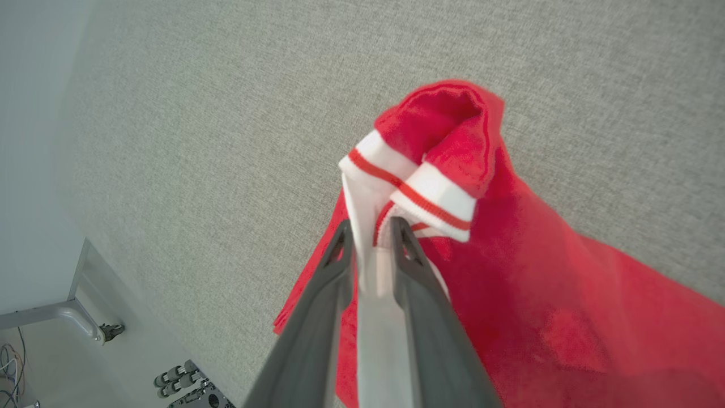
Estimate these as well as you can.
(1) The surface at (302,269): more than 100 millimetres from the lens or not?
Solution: yes
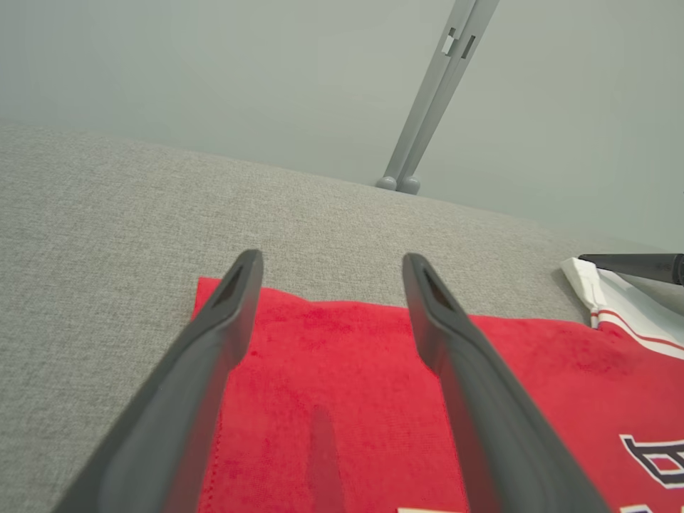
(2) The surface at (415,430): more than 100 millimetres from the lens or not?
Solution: yes
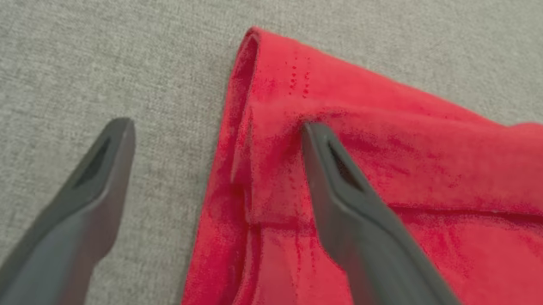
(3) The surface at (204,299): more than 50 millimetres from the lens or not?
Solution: yes
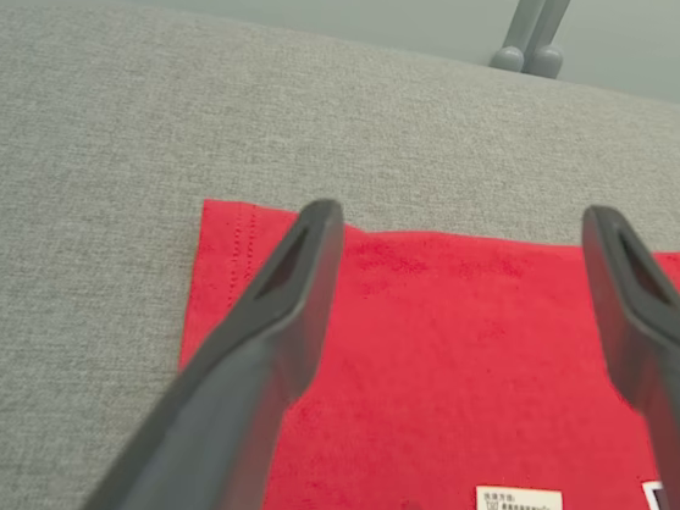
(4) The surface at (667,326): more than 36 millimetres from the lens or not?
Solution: yes
